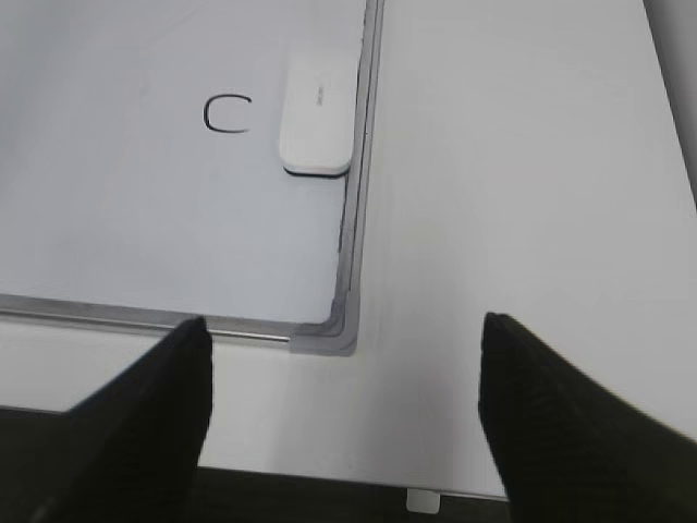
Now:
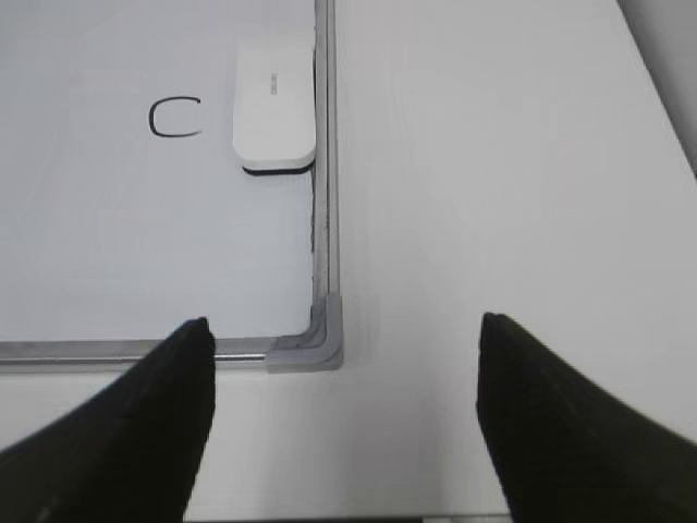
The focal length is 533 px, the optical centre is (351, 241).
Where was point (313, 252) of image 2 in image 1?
[339, 251]
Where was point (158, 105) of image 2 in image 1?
[213, 100]
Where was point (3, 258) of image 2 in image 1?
[70, 227]
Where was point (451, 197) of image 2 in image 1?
[468, 214]
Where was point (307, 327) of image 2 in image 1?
[328, 317]
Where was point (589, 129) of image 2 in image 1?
[604, 163]
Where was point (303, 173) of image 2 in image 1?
[337, 178]
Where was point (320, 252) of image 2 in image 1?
[346, 252]
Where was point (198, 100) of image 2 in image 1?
[249, 100]
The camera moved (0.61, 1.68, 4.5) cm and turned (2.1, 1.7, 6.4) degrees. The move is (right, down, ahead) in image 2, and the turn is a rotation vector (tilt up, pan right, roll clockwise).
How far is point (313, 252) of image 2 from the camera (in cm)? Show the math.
In image 1: (339, 251)
Lens distortion: small
Without the rotation = (339, 251) rotated by (-2.1, -1.7, -6.4) degrees = (325, 273)
Disparity in y = 273 - 252 = 21 px
Pixels from centre = 273 - 241 = 32 px
Depth = (focal length * move down - pixels from centre * move ahead) / disparity = (533 * 1.68 - 32 * 4.5) / 21 = (895.44 - 144) / 21 = 751.44 / 21 = 35.8 cm
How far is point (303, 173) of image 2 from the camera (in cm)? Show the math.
In image 1: (337, 178)
Lens distortion: small
Without the rotation = (337, 178) rotated by (-2.1, -1.7, -6.4) degrees = (315, 200)
Disparity in y = 200 - 173 = 27 px
Pixels from centre = 200 - 241 = -41 px
Depth = (focal length * move down - pixels from centre * move ahead) / disparity = (533 * 1.68 - (-41) * 4.5) / 27 = (895.44 - (-184.5)) / 27 = 1079.94 / 27 = 40.0 cm
